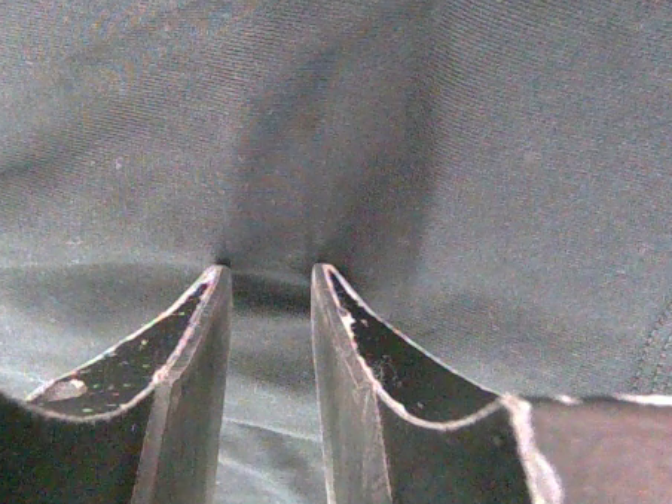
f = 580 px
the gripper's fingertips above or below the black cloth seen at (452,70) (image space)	below
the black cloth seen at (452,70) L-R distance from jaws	4 cm right
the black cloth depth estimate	12 cm
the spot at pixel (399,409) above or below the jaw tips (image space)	below
